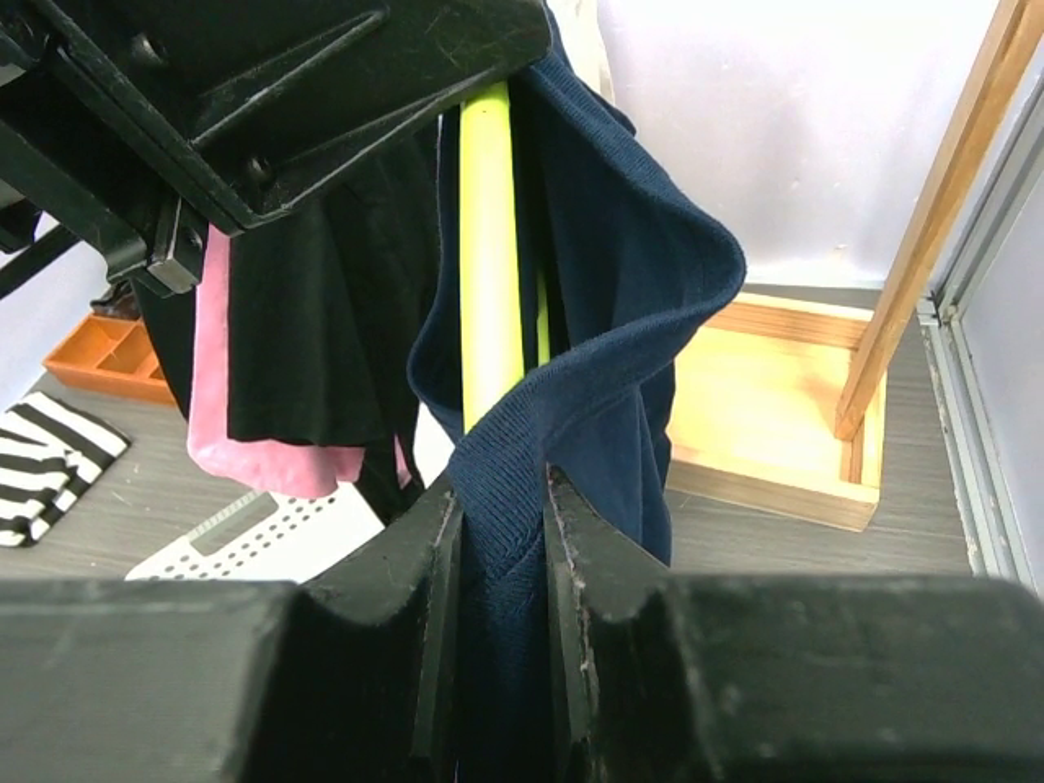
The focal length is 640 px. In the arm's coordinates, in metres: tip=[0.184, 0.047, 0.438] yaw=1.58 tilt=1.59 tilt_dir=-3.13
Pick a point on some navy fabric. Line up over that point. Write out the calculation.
Navy fabric: pixel (646, 268)
Spot straight below the gripper: (504, 475)
Offset right in the picture ≈ 0.041 m
Offset up in the picture ≈ 0.059 m
Picture right, in the arm's axes = (cos(yaw), sin(yaw)) = (cos(1.58), sin(1.58)) = (-0.009, 1.000)
Picture up, in the arm's axes = (-sin(yaw), cos(yaw)) = (-1.000, -0.009)
Move = offset right × picture right + offset up × picture up = 0.041 × (-0.009, 1.000) + 0.059 × (-1.000, -0.009) = (-0.059, 0.040) m
Goal = tip + move = (0.184, 0.047) + (-0.059, 0.040) = (0.125, 0.087) m
Distance to move = √((-0.059)² + 0.040²) = 0.071 m
Lined up before the move (within 0.02 m)? 0.071 ≥ 0.02, so no
